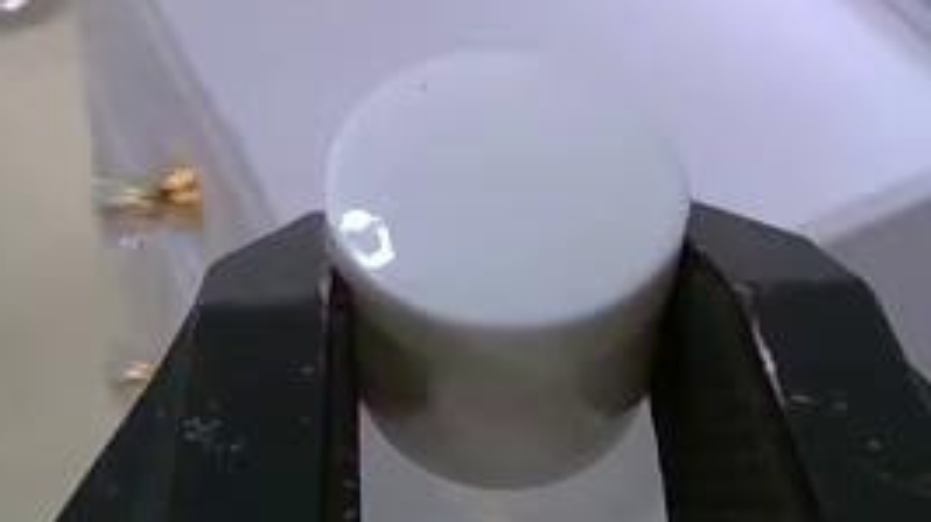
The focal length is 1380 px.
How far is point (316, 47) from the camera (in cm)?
23.9
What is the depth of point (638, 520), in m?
0.101
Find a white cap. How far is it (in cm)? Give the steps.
Position in the image: (505, 208)
Opposite edges: (507, 54), (507, 485)
Span in pixels = 485 − 54 = 431 px
True span ≈ 3.0 cm
Distance = focal length × true span / span in pixels = 1380 × 3.0 / 431 = 9.6 cm
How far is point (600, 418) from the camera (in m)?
0.092
